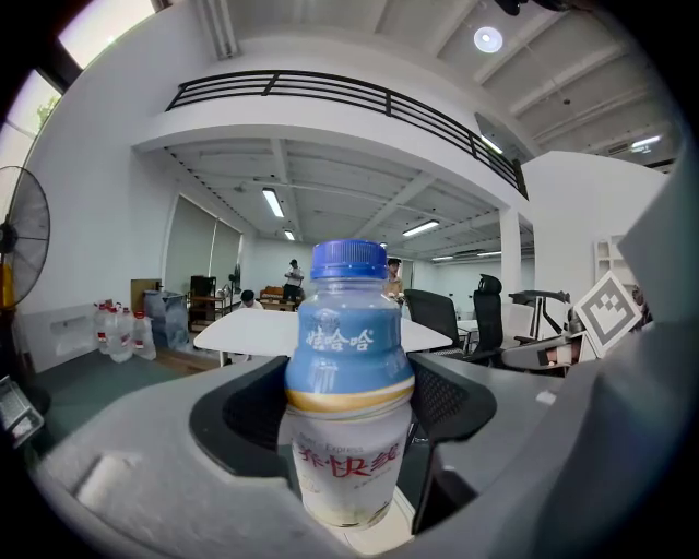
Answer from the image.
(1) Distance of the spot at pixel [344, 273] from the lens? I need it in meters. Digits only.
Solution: 0.069
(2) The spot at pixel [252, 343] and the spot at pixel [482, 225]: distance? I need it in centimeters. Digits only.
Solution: 433.9
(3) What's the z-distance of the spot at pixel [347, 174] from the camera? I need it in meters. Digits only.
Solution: 2.385
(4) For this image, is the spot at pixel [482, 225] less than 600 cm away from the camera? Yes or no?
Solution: yes
